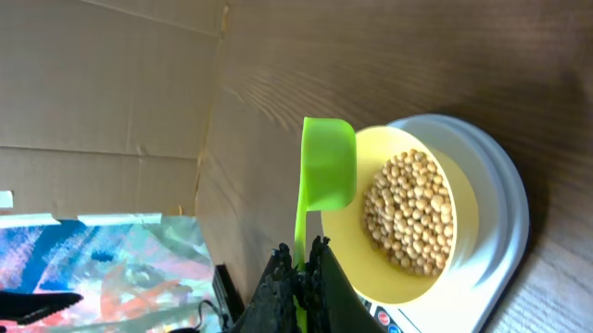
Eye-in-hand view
Please compute the straight-line distance between the surface at [63, 227] and the surface at [186, 224]. Reply in plain English.
I get 35 cm.
Please compute the straight-line distance between the surface at [535, 285] and the surface at [58, 290]. Reply in plain English.
I get 120 cm.
Please compute the straight-line distance between the surface at [573, 310] and the surface at [31, 71]. Reply in plain English.
I get 99 cm.
How far off is the surface at [186, 224] from whoever took this picture? Reply in plain English.
That's 104 cm.
How much distance separates the camera from the surface at [58, 290]? Reply in plain English.
The surface at [58, 290] sits about 93 cm away.
Which has the larger depth value, the surface at [573, 310] or the surface at [31, 71]? Reply in plain English.
That's the surface at [31, 71].
does the surface at [82, 178] exceed 50 cm in distance from the camera
Yes.
Depth to the surface at [535, 285], please. Reply in plain English.
I'd say 19 cm.
